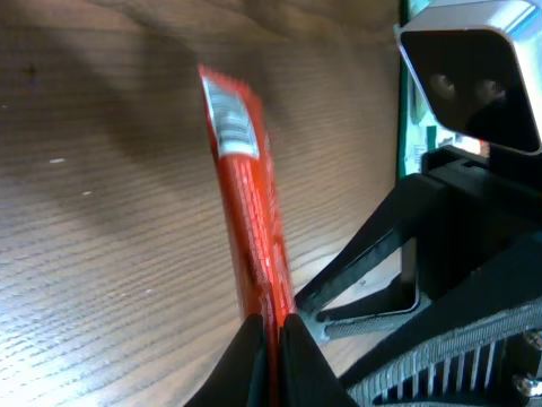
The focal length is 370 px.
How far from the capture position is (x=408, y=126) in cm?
38.0

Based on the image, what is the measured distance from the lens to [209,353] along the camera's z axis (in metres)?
0.222

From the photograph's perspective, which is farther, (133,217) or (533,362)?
(133,217)

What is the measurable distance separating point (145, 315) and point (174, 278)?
0.94 inches

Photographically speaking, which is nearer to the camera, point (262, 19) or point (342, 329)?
point (342, 329)

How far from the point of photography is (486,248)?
12.4cm

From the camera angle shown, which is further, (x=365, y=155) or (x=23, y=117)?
(x=365, y=155)

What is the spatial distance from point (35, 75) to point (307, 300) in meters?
0.135

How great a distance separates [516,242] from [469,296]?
0.021 metres

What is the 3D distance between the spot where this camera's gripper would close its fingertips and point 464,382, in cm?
6.7

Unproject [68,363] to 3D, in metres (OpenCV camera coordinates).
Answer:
(-0.090, 0.071, 0.161)

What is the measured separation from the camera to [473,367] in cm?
10.9

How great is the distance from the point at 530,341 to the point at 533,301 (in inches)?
0.72

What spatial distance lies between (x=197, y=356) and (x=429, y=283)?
0.139m

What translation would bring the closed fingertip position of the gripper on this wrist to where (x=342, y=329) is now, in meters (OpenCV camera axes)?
(0.029, 0.016, 0.049)

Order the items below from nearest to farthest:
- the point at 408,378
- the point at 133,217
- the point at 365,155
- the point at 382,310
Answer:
the point at 408,378, the point at 382,310, the point at 133,217, the point at 365,155

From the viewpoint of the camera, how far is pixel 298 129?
0.875ft

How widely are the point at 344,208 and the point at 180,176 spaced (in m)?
0.172

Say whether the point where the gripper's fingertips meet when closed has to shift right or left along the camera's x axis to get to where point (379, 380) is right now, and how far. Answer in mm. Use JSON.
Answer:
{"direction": "right", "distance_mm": 31}

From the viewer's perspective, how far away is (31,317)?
14.8 centimetres

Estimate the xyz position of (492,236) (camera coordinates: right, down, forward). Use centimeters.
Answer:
(7.3, 1.1, 12.0)

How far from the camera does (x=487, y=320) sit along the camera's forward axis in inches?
3.60

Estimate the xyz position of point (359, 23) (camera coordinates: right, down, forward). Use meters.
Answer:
(0.077, -0.156, 0.316)

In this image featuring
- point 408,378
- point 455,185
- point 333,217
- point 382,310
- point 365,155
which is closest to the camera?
point 408,378

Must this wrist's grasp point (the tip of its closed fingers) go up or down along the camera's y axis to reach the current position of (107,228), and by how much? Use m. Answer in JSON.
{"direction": "up", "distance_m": 0.022}

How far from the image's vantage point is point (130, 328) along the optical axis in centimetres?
18.2

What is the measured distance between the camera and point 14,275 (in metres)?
0.143
